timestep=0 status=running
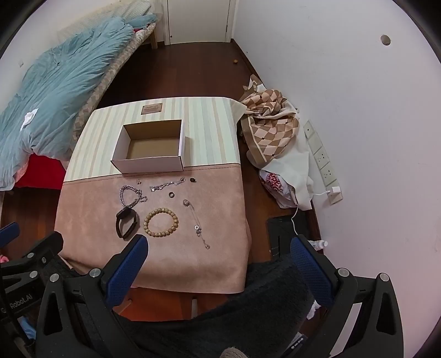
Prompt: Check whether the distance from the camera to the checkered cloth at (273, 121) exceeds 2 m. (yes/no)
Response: No

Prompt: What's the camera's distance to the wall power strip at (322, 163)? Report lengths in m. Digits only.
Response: 0.709

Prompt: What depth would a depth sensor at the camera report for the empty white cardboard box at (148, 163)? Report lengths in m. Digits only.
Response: 0.383

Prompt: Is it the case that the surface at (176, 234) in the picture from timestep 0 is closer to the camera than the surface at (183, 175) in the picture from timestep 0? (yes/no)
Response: Yes

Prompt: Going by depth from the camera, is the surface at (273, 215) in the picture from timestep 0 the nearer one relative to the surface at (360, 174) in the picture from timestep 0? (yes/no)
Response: No

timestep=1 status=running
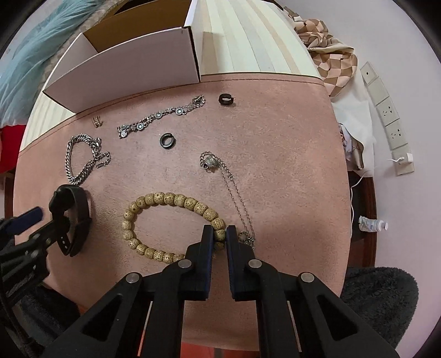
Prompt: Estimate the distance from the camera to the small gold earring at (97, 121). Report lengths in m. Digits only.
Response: 0.148

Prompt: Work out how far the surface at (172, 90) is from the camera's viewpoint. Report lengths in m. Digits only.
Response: 0.149

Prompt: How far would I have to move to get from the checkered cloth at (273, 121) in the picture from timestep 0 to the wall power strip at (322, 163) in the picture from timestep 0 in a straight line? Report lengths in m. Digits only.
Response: 0.341

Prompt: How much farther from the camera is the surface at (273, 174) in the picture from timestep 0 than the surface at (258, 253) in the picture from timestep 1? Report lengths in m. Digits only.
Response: 0.640

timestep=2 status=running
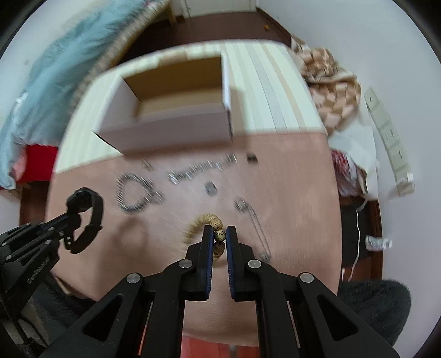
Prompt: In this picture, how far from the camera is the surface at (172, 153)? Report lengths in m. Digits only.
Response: 0.233

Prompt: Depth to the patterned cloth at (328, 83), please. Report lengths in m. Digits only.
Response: 0.503

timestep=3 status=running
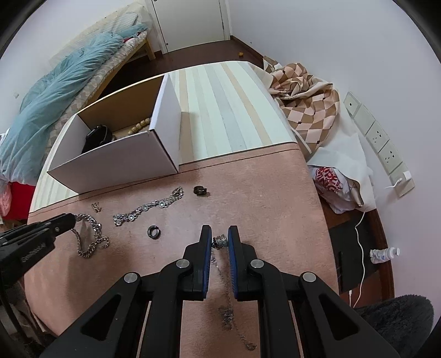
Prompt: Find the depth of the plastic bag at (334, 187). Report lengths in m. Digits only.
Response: 0.448

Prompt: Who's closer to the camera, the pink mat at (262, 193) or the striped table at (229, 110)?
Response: pink mat

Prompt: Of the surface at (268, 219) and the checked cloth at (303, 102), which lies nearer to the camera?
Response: surface at (268, 219)

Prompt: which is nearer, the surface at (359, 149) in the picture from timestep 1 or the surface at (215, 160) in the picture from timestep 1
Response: surface at (215, 160) in the picture from timestep 1

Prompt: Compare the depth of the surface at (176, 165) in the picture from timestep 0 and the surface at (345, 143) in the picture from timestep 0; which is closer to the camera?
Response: surface at (176, 165) in the picture from timestep 0

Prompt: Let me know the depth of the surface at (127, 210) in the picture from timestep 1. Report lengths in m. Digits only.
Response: 0.133

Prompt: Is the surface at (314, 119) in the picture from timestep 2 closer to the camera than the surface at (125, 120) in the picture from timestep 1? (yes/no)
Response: No

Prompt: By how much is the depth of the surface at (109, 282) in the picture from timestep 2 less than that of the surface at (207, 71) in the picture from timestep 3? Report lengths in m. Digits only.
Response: 0.117

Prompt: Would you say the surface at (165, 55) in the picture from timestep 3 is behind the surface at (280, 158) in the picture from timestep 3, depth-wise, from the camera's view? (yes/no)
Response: Yes

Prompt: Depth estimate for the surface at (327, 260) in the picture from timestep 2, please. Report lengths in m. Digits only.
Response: 0.170

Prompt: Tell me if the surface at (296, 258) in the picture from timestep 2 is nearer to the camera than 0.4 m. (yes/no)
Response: Yes

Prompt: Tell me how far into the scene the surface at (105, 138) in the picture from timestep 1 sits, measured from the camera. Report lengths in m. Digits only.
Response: 0.145

